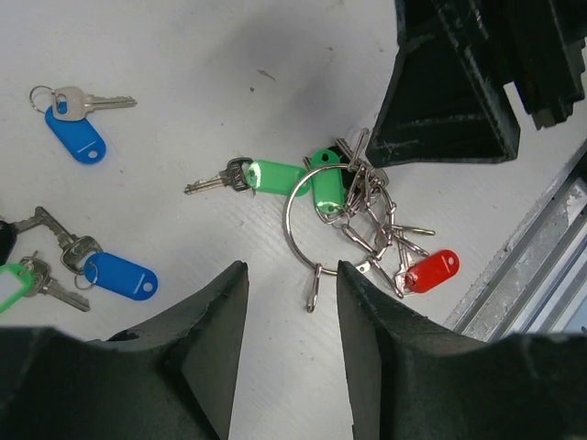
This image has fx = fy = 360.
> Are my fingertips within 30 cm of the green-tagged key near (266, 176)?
yes
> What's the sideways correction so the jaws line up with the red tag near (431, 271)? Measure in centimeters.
right by 10.6 cm
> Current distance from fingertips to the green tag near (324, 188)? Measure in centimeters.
12.7 cm
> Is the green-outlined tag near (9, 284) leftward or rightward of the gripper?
left
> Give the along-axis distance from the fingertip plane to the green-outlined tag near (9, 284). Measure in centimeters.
3.0 cm
